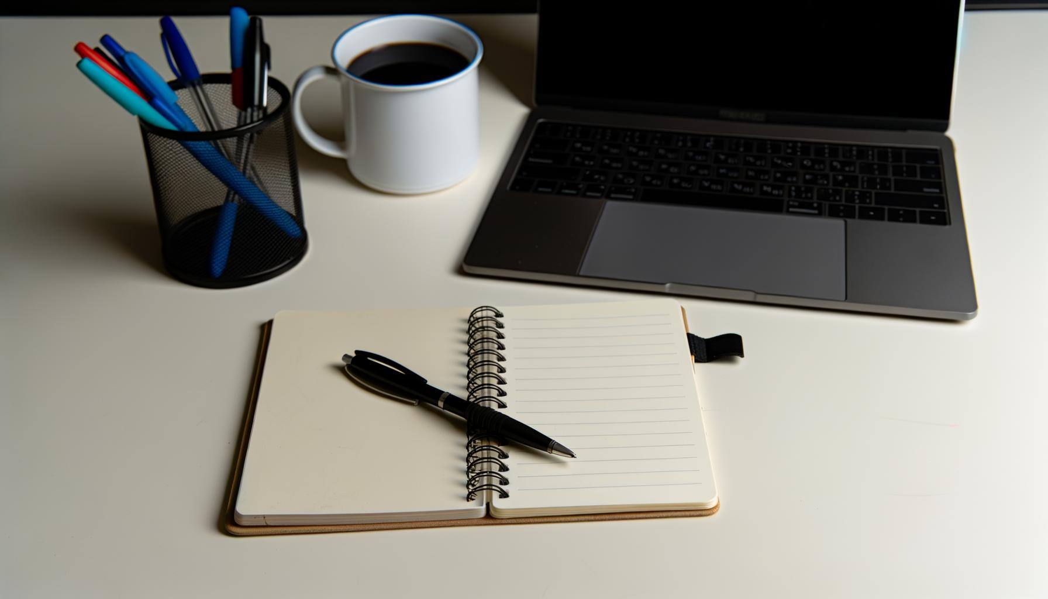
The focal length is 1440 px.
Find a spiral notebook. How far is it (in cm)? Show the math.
Pixel: (448, 462)
Endpoints: (243, 433), (696, 404)
Size in pixels = sqrt((696 - 243)^2 + (433 - 404)^2) = 454 px
Real size: about 24.4 cm
Depth = focal length * real size / size in pixels = 1440 * 24.4 / 454 = 77.4 cm
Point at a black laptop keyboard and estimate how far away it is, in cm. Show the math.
Pixel: (735, 174)
Endpoints: (525, 158), (943, 187)
Size in pixels = sqrt((943 - 525)^2 + (187 - 158)^2) = 419 px
Real size: about 27.7 cm
Depth = focal length * real size / size in pixels = 1440 * 27.7 / 419 = 95.2 cm
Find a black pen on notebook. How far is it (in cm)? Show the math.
Pixel: (428, 393)
Endpoints: (342, 358), (574, 454)
Size in pixels = sqrt((574 - 342)^2 + (454 - 358)^2) = 251 px
Real size: about 13.7 cm
Depth = focal length * real size / size in pixels = 1440 * 13.7 / 251 = 78.6 cm
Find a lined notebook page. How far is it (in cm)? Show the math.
Pixel: (604, 410)
Endpoints: (567, 305), (640, 509)
Size in pixels = sqrt((640 - 567)^2 + (509 - 305)^2) = 217 px
Real size: about 11.7 cm
Depth = focal length * real size / size in pixels = 1440 * 11.7 / 217 = 77.6 cm
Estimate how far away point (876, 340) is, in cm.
83.4
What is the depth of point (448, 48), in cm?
96.5
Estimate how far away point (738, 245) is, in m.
0.891
